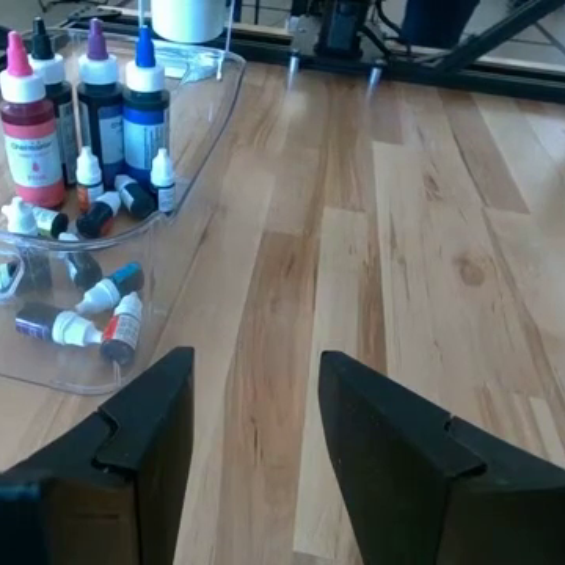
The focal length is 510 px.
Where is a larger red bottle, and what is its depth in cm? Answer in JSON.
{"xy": [25, 115], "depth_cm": 33.3}
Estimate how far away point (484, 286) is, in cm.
35.5
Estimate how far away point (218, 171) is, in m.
0.46
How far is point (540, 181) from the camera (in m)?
0.48
